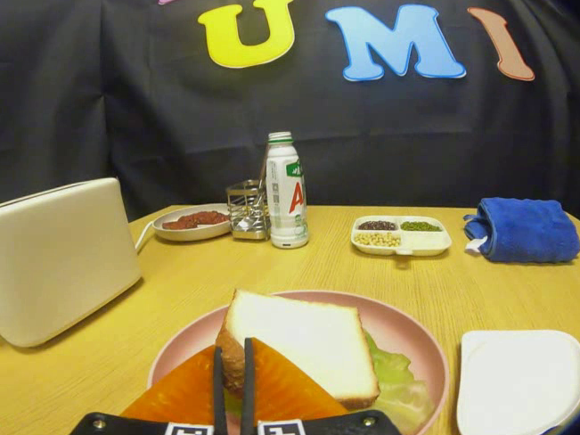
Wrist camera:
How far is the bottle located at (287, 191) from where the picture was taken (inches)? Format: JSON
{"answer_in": 17.7}
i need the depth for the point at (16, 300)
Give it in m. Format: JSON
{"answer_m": 0.180}
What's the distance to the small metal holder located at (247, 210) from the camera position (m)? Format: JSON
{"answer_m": 0.519}
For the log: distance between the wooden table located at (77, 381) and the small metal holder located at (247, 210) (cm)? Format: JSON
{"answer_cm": 41.1}
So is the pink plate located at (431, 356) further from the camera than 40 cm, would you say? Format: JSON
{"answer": false}
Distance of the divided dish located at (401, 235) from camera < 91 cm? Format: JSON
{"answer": true}
